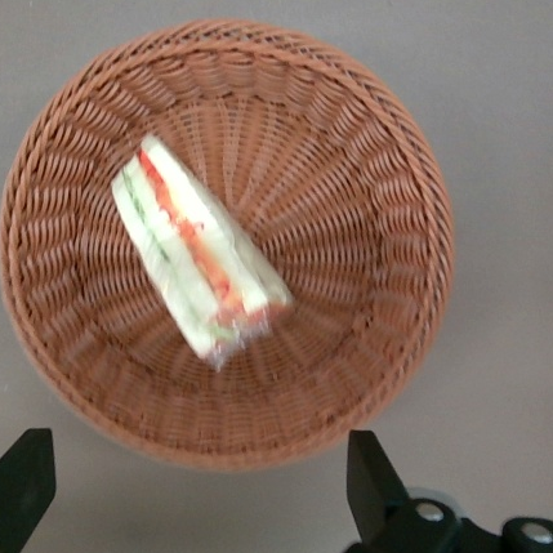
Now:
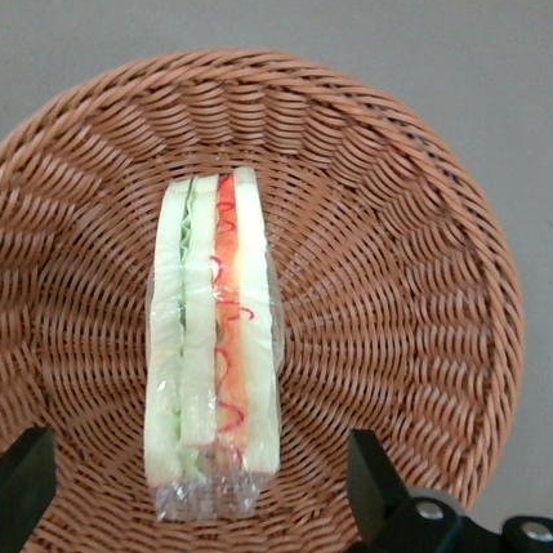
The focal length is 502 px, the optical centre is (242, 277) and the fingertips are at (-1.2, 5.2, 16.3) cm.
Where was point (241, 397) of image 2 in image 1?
[221, 274]
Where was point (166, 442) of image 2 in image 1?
[195, 328]
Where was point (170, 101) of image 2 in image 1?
[69, 134]
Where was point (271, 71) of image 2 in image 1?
[109, 67]
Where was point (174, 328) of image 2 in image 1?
[162, 264]
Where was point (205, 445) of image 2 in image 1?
[216, 314]
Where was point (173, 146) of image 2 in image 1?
[98, 158]
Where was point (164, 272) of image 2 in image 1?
[139, 238]
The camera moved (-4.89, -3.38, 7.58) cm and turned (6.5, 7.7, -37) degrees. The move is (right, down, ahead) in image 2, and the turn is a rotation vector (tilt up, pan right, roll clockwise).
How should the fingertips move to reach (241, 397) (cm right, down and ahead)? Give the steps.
In image 1: (221, 274)
Lens distortion: small
Corrected for the turn = (221, 274) rotated by (-6.5, -7.7, 37) degrees = (145, 294)
Parallax in y = 294 - 397 = -103 px
Pixels from centre = 294 - 277 = 17 px
Depth = (focal length * move down - pixels from centre * move ahead) / parallax = (502 * (-3.38) - 17 * 7.58) / (-103) = (-1696.76 - 128.86) / (-103) = -1825.62 / (-103) = 17.7 cm
Right of the camera = (x - centre x) * depth / focal length = (241 - 242) * 17.7 / 502 = 0.0 cm
Down from the camera = (y - centre y) * depth / focal length = (397 - 277) * 17.7 / 502 = 4.2 cm
From the fingertips = (right, down, depth) - fingertips = (0.0, 4.2, 17.7) - (-1.2, 5.2, 16.3) = (1.2, -1.0, 1.4) cm
Would the fingertips close on that exact spot? no
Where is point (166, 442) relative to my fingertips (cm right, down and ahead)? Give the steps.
In image 1: (195, 328)
Lens distortion: small
Corrected for the turn = (195, 328) rotated by (-6.5, -7.7, 37) degrees = (89, 323)
Parallax in y = 323 - 442 = -119 px
Pixels from centre = 323 - 277 = 46 px
Depth = (focal length * move down - pixels from centre * move ahead) / parallax = (502 * (-3.38) - 46 * 7.58) / (-119) = (-1696.76 - 348.68) / (-119) = -2045.44 / (-119) = 17.2 cm
Right of the camera = (x - centre x) * depth / focal length = (166 - 242) * 17.2 / 502 = -2.6 cm
Down from the camera = (y - centre y) * depth / focal length = (442 - 277) * 17.2 / 502 = 5.7 cm
From the fingertips = (right, down, depth) - fingertips = (-2.6, 5.7, 17.2) - (-1.2, 5.2, 16.3) = (-1.4, 0.5, 0.9) cm
Would the fingertips close on that exact spot? maybe
